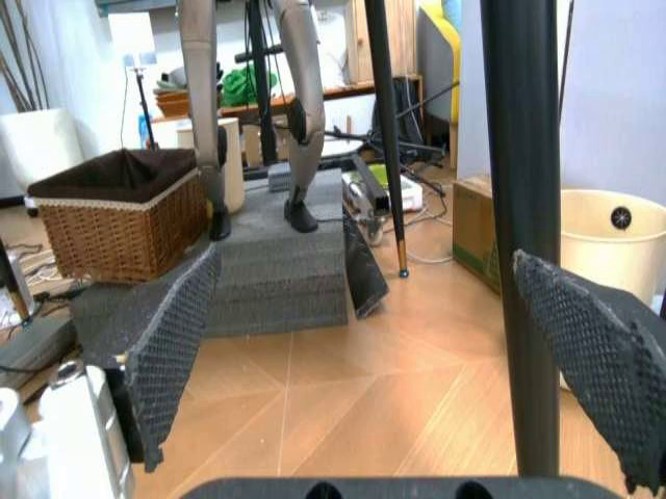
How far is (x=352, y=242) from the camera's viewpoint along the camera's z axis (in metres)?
1.108

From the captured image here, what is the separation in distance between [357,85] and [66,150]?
6.405 ft

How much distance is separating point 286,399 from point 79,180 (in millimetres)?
824

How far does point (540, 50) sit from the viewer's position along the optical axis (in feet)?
0.822

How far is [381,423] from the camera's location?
64.2 centimetres

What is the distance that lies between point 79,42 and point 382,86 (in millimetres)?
2491

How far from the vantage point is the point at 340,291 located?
0.881m

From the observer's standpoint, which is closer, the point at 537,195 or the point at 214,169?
the point at 537,195

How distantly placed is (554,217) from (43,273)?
5.935ft

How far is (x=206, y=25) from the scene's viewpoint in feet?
2.863

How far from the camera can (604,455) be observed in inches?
21.58

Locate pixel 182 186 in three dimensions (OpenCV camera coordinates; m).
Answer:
(-0.470, -0.156, 1.065)

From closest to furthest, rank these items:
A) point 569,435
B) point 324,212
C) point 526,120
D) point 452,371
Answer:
point 526,120 < point 569,435 < point 452,371 < point 324,212

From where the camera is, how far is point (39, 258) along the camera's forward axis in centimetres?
159.1

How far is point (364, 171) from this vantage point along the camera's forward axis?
147.5 cm

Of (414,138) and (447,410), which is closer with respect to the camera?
(447,410)

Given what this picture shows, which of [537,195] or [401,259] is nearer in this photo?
[537,195]

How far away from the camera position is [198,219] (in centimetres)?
119.8

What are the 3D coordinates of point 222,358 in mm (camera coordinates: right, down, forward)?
(-276, 202, 853)

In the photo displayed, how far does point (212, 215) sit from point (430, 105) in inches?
57.39

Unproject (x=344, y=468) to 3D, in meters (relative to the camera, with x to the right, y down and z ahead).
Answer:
(0.025, 0.281, 0.582)

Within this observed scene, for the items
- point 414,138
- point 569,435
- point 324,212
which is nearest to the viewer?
point 569,435

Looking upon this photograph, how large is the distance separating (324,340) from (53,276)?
1244 millimetres
